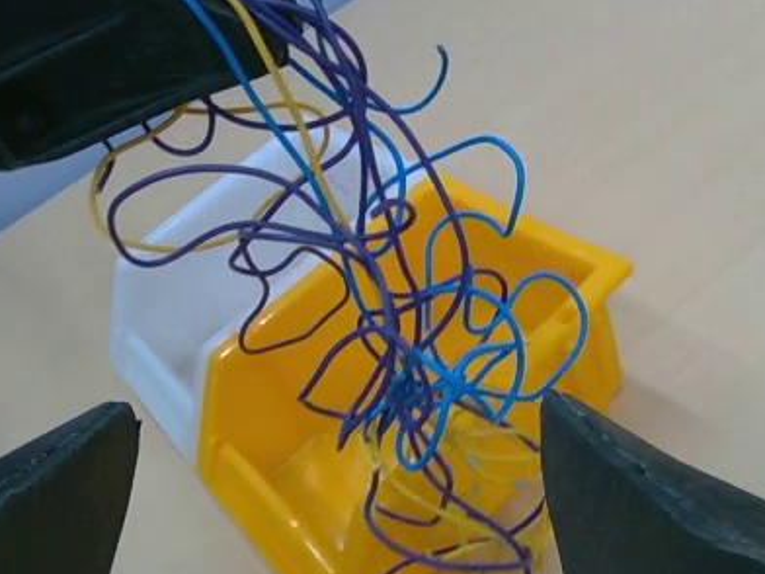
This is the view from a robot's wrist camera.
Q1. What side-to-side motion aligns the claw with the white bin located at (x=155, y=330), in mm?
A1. Maybe 119 mm to the left.

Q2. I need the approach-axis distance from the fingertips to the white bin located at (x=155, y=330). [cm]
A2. Roughly 21.1 cm.

